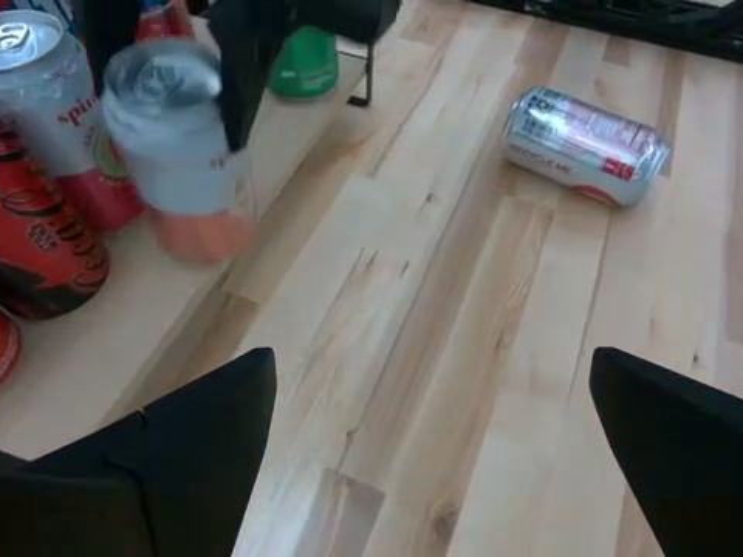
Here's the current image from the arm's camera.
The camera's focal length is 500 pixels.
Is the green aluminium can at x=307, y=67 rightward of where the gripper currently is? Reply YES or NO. NO
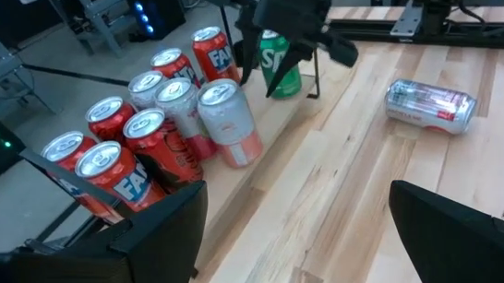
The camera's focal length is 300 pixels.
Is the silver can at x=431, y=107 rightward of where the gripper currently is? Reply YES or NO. YES
